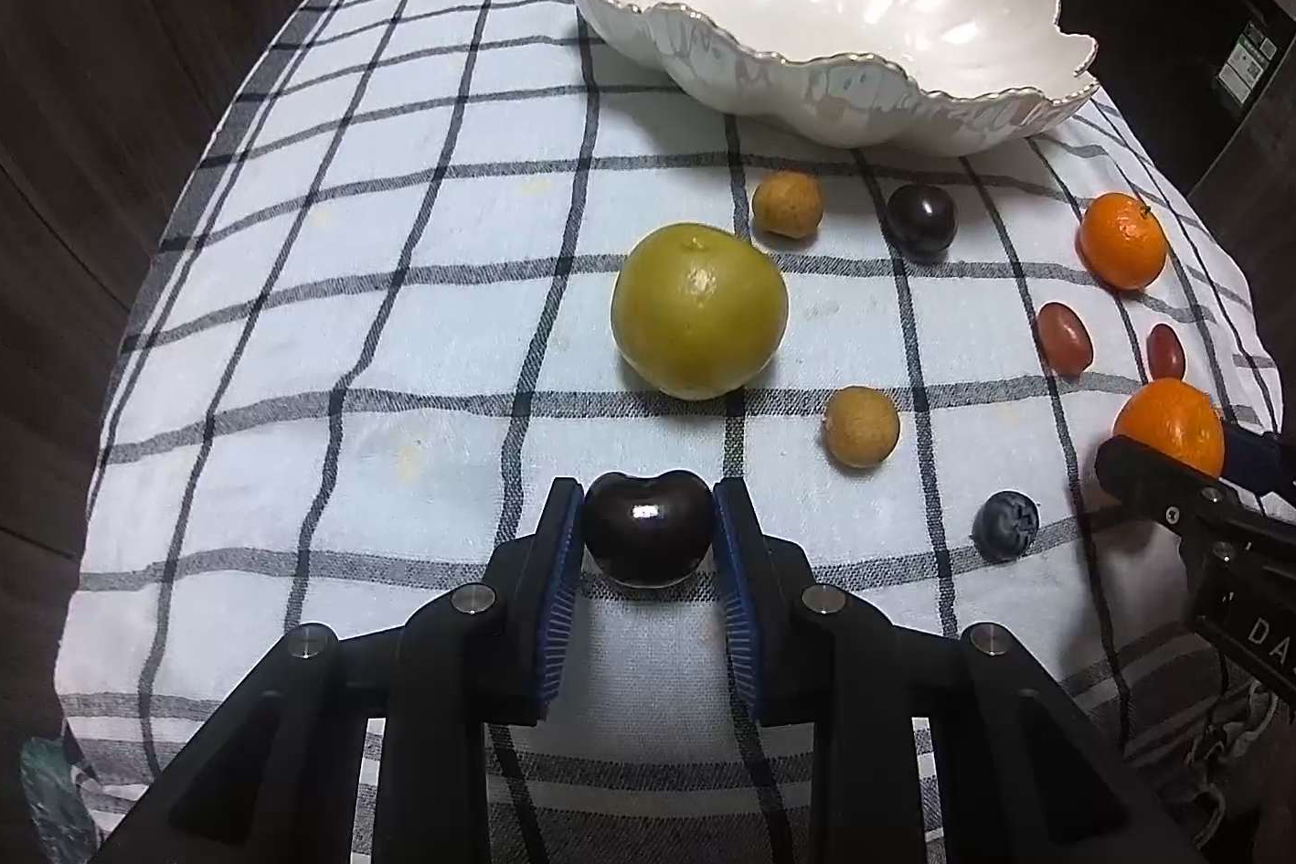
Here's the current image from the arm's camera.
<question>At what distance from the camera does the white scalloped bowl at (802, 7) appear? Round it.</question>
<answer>29cm</answer>
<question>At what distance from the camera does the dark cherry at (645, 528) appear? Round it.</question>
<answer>11cm</answer>
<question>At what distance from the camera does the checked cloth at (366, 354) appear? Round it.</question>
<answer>17cm</answer>
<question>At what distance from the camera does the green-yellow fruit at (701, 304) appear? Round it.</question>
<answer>13cm</answer>
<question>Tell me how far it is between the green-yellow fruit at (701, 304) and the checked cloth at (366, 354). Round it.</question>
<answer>11cm</answer>
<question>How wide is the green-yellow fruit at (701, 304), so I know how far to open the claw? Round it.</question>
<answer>4cm</answer>
